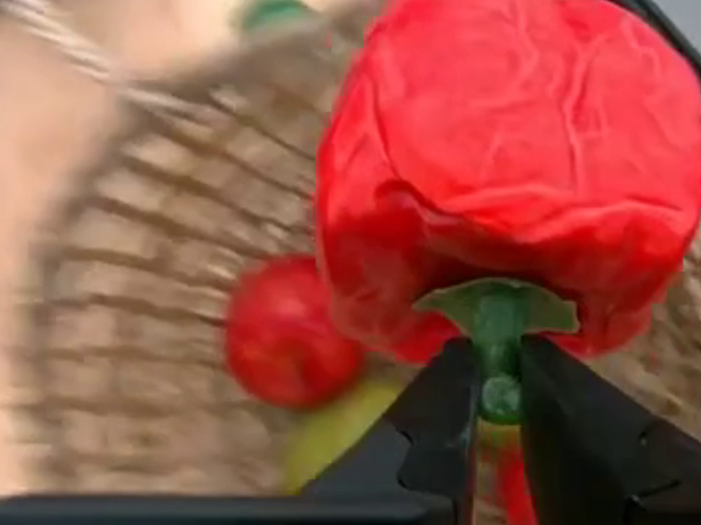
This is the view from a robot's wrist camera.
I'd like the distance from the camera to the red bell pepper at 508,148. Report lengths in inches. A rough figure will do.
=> 4in
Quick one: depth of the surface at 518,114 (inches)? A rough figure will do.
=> 4in
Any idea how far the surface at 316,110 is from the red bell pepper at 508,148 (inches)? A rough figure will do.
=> 8in
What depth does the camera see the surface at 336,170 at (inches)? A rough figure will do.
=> 4in
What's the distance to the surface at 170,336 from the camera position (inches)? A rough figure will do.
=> 13in
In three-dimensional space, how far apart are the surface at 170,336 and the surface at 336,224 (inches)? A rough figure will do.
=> 10in
